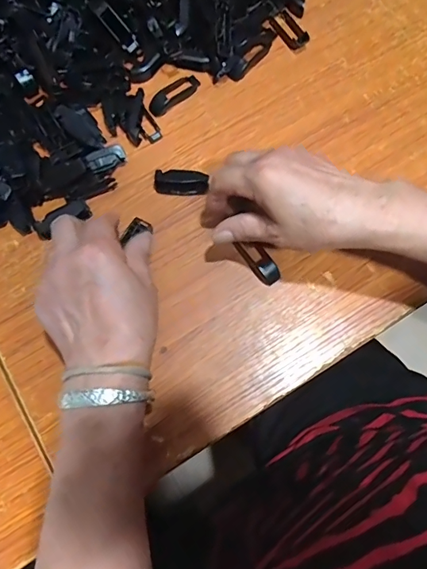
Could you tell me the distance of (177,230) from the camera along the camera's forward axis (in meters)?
0.40

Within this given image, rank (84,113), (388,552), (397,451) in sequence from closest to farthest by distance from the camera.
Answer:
(388,552), (397,451), (84,113)

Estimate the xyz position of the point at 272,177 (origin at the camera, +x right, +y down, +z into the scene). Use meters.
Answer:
(0.041, -0.075, 0.303)

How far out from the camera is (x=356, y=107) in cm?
42.7

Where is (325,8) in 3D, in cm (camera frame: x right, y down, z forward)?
(11.8, -29.0, 46.1)

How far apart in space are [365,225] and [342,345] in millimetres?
119

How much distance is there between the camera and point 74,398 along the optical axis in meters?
0.27

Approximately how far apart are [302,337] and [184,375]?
0.10 metres

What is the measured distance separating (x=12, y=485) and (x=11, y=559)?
0.05 meters

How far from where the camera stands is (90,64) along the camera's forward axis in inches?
16.25

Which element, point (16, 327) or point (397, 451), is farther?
point (16, 327)

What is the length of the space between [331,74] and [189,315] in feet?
0.92

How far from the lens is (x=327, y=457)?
0.36 metres

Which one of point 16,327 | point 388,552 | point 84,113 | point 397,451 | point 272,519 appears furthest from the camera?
point 84,113

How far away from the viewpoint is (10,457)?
0.35 m

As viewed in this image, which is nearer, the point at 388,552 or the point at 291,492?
the point at 388,552

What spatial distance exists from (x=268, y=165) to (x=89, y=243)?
0.444 feet

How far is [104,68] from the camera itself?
418 mm

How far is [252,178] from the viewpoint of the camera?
1.019 feet

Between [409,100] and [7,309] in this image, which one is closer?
[7,309]

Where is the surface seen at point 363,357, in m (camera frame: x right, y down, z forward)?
(0.172, 0.084, 0.500)

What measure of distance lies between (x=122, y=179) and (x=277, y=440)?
31.8 cm

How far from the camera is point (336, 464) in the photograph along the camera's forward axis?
338 millimetres
